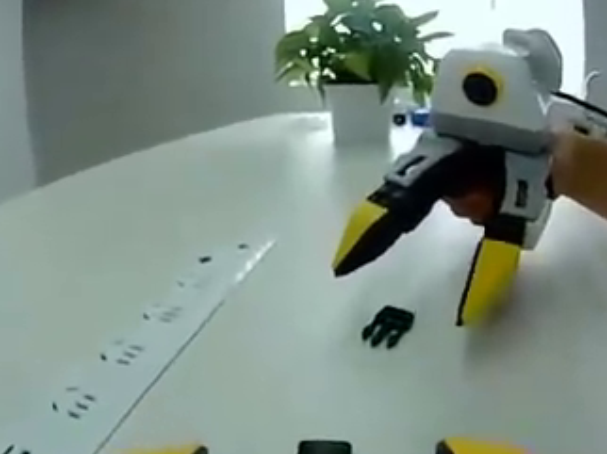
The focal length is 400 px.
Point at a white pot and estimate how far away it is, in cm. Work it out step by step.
Pixel: (359, 110)
Endpoints: (332, 115), (391, 115)
Size in the image = 391 - 332 = 59 px
True size ≈ 12.7 cm
Depth = focal length × true size / size in the image = 400 × 12.7 / 59 = 86.1 cm
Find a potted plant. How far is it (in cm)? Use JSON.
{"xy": [359, 51], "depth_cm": 67.9}
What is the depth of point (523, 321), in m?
0.213
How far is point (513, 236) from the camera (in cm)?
20.4
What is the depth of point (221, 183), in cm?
53.0
